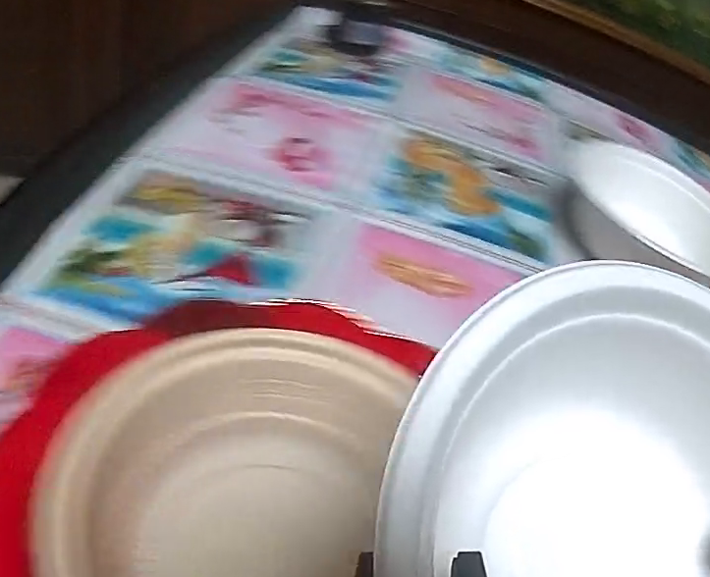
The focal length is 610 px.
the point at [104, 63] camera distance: 54.4 inches
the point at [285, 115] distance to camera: 17.9 inches
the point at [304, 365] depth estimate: 7.5 inches
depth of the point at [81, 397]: 7.3 inches
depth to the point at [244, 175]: 15.0 inches
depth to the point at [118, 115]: 16.3 inches
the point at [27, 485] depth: 6.4 inches
